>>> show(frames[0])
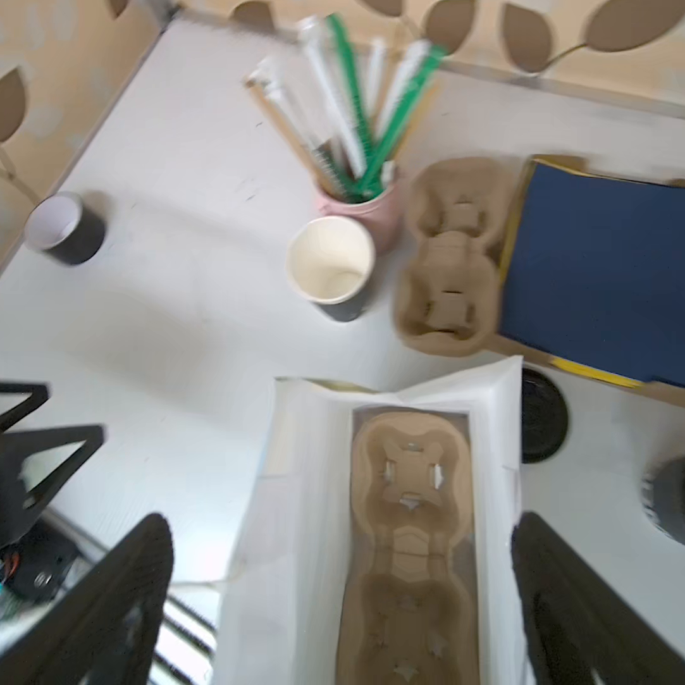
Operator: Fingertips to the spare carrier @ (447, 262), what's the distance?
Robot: It measures 382mm.
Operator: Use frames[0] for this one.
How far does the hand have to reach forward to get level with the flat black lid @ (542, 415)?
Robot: Approx. 264mm.
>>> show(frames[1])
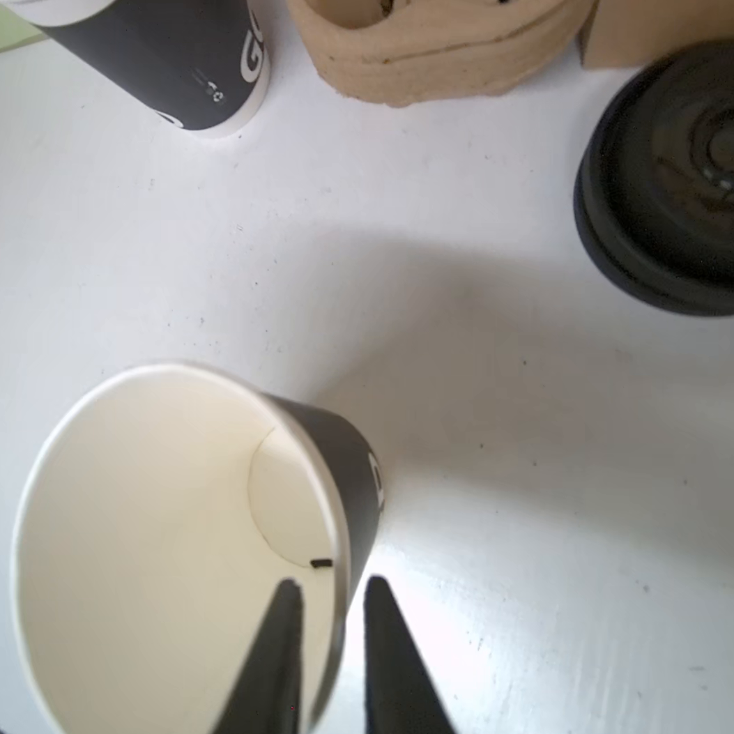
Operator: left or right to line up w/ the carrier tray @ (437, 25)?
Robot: That's right.
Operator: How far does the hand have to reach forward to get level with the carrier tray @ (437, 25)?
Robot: Around 109mm to go.
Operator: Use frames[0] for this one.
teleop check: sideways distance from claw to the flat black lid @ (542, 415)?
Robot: For the flat black lid @ (542, 415): 202mm to the right.
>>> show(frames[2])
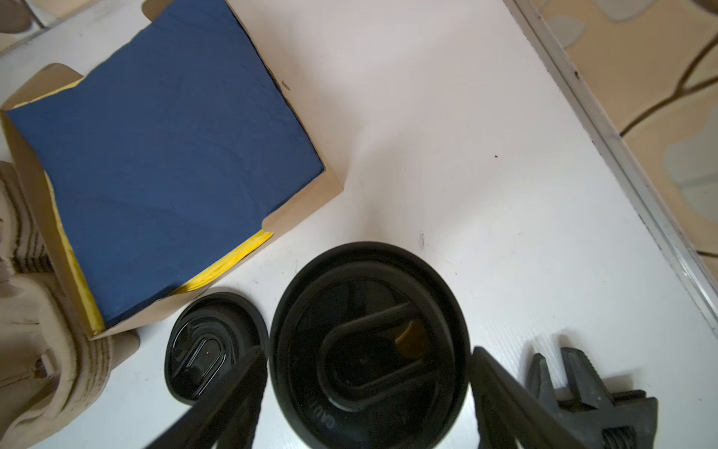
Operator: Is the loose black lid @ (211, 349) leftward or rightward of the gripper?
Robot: Left.
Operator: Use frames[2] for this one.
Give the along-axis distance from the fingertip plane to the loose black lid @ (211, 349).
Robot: I'd say 78mm.
